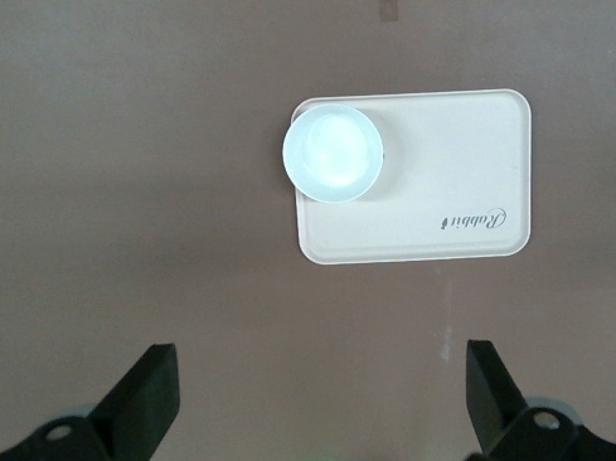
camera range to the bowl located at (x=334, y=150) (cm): 62
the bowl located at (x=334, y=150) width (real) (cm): 12
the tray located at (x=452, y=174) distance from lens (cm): 64
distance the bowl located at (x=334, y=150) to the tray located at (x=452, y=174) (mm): 158
